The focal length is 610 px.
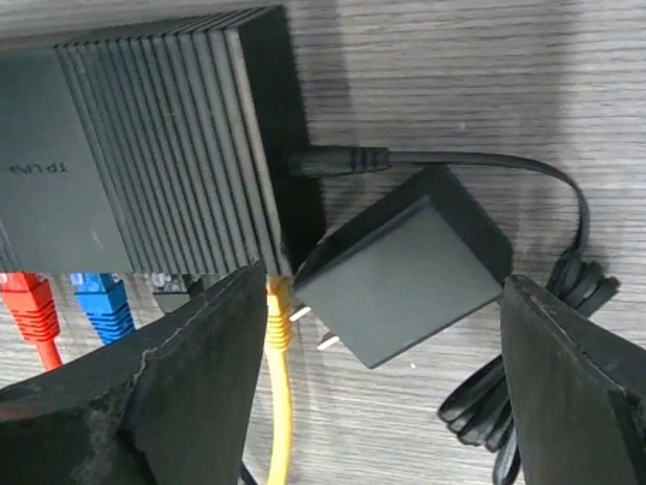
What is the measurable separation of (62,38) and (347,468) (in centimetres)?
17.5

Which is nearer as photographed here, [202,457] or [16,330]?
[202,457]

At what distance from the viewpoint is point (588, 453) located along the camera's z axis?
0.260 ft

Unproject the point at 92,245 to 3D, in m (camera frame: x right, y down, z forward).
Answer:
(-0.065, 0.001, 0.182)

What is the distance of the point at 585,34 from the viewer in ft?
0.453

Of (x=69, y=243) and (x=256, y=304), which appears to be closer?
(x=256, y=304)

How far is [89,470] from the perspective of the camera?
69 millimetres

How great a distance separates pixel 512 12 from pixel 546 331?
8.2 centimetres

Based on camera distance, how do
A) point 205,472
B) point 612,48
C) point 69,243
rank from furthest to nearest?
point 69,243 → point 612,48 → point 205,472

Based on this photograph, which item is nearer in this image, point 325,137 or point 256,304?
point 256,304

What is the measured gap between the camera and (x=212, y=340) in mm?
111

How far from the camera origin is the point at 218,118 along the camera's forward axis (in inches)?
5.83

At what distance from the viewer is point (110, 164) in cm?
16.5

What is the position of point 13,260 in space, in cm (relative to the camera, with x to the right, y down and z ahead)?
(-9.2, 0.5, 19.4)

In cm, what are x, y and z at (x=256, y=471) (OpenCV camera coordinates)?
(-2.6, 9.2, 25.3)

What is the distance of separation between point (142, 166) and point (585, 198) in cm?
11.7

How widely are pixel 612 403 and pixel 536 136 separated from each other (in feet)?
0.320

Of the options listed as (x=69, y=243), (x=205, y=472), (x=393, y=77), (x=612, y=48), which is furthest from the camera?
(x=69, y=243)

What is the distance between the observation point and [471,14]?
14.4 centimetres

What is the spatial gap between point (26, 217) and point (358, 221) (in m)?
0.095

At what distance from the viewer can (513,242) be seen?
0.559 ft

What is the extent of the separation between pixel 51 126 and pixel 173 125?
36 millimetres

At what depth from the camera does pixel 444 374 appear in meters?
0.201
